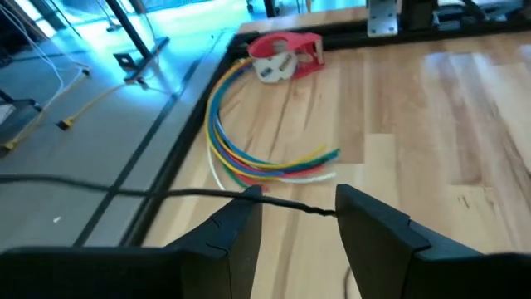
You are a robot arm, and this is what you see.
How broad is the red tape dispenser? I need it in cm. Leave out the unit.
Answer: 8.5
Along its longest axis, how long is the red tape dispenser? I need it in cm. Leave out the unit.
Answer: 12.2
